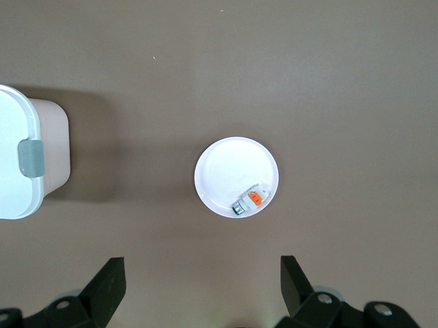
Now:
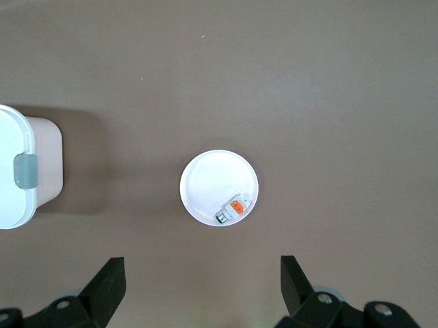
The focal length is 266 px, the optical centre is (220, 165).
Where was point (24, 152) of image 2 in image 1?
[29, 138]
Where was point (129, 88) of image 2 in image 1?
[140, 68]
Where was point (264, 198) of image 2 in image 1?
[284, 189]
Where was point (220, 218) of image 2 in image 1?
[237, 209]
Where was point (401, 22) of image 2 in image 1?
out of view
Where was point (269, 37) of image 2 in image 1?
[296, 12]
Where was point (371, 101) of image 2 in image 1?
[406, 85]
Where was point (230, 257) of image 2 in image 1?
[246, 250]
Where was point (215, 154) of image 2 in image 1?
[233, 141]
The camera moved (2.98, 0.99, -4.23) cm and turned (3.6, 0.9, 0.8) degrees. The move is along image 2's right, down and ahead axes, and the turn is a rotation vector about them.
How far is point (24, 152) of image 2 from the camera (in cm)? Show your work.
Same point in image 1: (29, 138)
Lens distortion: small
With the camera's turn undone = (29, 138) rotated by (-3.6, -0.9, -0.8) degrees = (23, 157)
Disparity in y = 157 - 152 = 5 px, too small to triangulate
Estimated depth ~ 47.5 cm
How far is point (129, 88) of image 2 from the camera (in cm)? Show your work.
Same point in image 1: (140, 68)
Lens distortion: small
With the camera's turn undone = (140, 68) rotated by (-3.6, -0.9, -0.8) degrees = (136, 87)
Disparity in x = 136 - 129 = 7 px, too small to triangulate
Estimated depth ~ 61.1 cm
